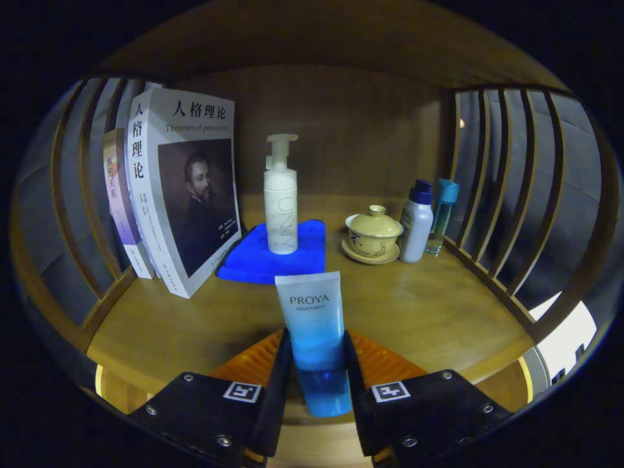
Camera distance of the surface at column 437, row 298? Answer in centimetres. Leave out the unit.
22.3
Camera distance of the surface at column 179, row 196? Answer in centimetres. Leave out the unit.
18.9
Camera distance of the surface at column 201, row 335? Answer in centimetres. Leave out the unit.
16.8
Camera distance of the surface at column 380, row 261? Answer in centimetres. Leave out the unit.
28.2
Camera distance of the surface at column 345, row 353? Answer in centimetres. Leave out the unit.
11.2
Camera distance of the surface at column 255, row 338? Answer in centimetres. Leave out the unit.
17.4
